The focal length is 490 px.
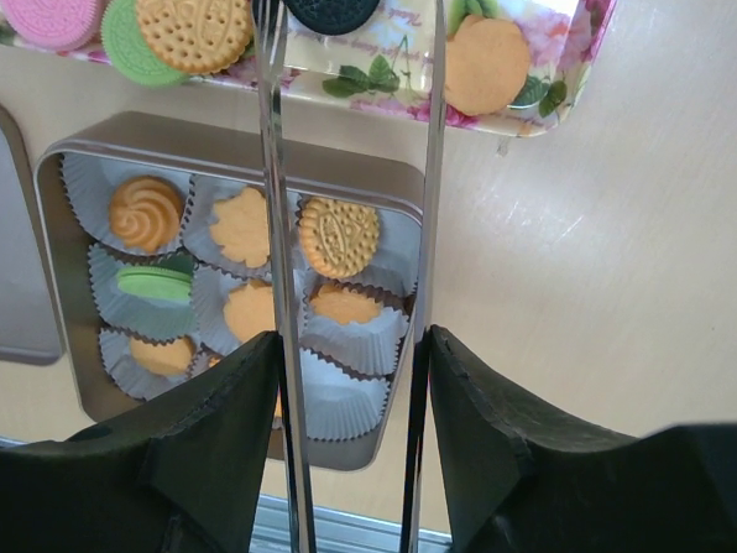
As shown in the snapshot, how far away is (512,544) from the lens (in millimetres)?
65

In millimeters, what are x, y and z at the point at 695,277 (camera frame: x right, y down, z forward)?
(191, 1, 281)

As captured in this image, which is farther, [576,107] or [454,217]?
[454,217]

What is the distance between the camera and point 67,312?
0.26 meters

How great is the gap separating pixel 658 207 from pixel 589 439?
0.796 ft

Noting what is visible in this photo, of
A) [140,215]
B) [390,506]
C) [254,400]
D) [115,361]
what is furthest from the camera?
[390,506]

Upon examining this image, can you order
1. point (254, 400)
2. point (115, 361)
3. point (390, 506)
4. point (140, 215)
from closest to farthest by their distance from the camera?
point (254, 400)
point (140, 215)
point (115, 361)
point (390, 506)

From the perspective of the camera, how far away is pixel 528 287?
0.29 metres

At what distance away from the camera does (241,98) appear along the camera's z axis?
0.814 feet

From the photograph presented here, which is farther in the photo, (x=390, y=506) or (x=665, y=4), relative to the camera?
(x=390, y=506)

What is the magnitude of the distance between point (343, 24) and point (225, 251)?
13.0 centimetres

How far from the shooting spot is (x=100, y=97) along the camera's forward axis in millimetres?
252

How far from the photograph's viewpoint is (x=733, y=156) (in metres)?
0.24

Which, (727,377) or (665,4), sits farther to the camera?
(727,377)

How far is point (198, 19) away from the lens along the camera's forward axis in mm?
206

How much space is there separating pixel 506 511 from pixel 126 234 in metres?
0.25

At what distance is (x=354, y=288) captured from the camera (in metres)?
0.27

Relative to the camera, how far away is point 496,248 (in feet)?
0.92

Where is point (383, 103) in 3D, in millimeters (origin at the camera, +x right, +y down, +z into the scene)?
(7, -83, 233)

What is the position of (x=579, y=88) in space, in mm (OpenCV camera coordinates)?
(95, -85, 218)

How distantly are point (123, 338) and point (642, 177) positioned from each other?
316mm

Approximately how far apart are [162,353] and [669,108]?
32.2cm

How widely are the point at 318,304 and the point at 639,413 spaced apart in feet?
0.79
